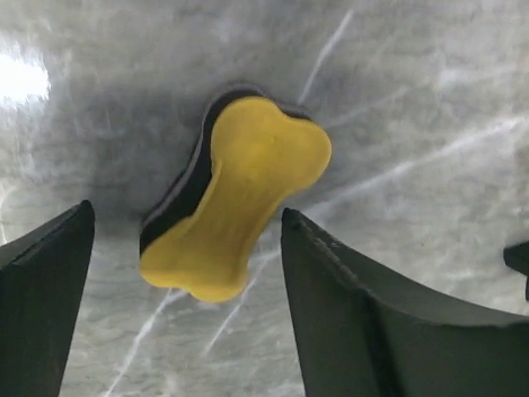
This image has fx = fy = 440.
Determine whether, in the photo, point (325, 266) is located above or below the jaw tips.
below
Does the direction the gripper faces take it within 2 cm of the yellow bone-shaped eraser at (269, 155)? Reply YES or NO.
NO
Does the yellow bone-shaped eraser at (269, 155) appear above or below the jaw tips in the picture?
above
